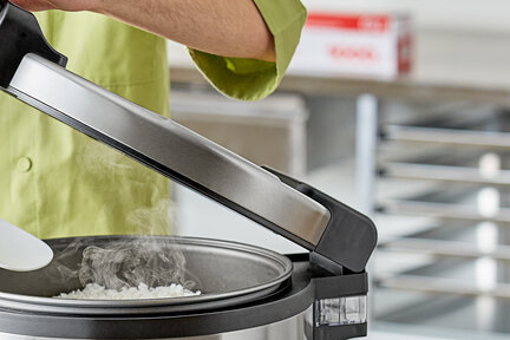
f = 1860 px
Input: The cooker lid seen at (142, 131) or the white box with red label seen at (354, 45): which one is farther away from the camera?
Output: The white box with red label, I'd say.
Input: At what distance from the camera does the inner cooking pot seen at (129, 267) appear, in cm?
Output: About 201.5 cm from the camera.
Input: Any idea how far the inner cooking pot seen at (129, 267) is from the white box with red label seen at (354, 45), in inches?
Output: Looks like 83.0 in.
